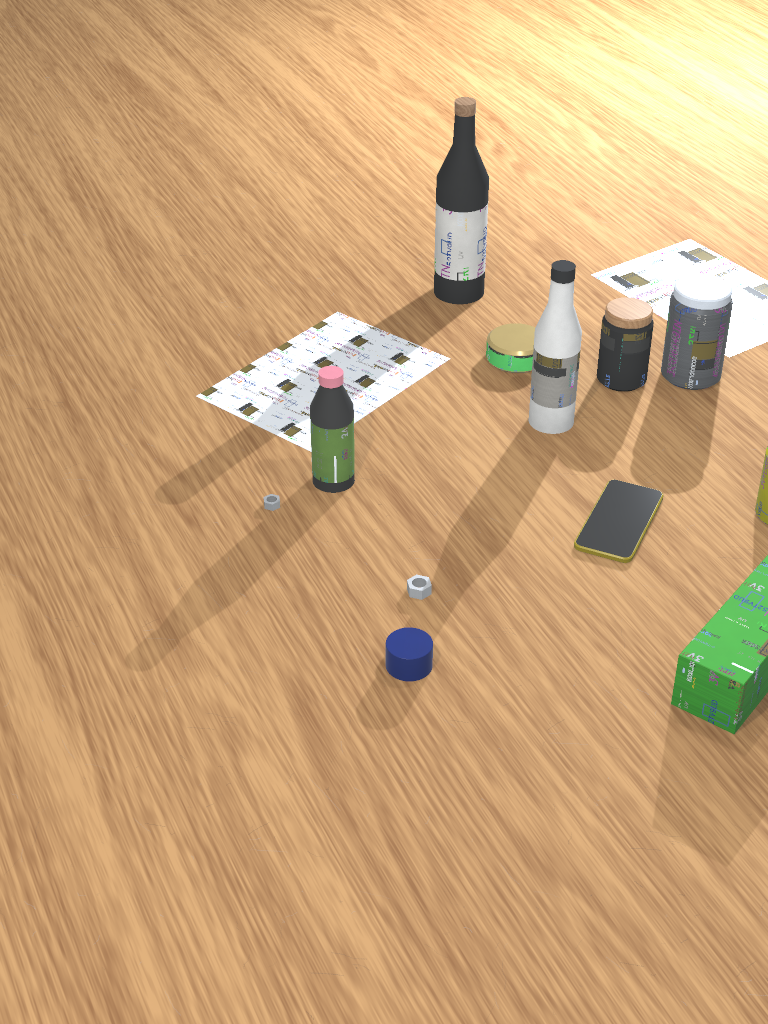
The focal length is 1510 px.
depth margin point x=386, y=229 over the jar at pixel x=697, y=331: 0.4 m
range the nut at pixel x=419, y=587 to the jar at pixel x=697, y=331: 0.6 m
the nut at pixel x=419, y=587 z distance from camera: 1.7 m
the bottle at pixel x=556, y=356 z-depth: 1.9 m
which farther point x=101, y=712 vs point x=637, y=329: point x=637, y=329
relative depth point x=0, y=99 wrt point x=139, y=421: 0.9 m
point x=623, y=53 depth value: 3.1 m
point x=468, y=302 distance from lens: 2.3 m
